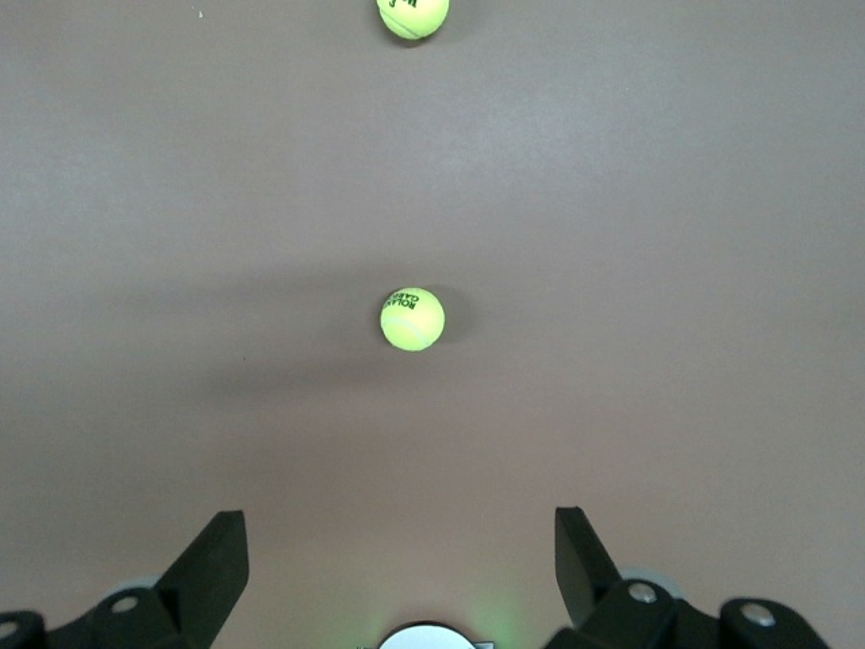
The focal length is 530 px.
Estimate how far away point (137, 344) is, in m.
0.61
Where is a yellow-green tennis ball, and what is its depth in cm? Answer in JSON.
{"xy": [412, 314], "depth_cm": 53.7}
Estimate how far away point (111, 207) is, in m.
0.57
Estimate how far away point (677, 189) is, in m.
0.56
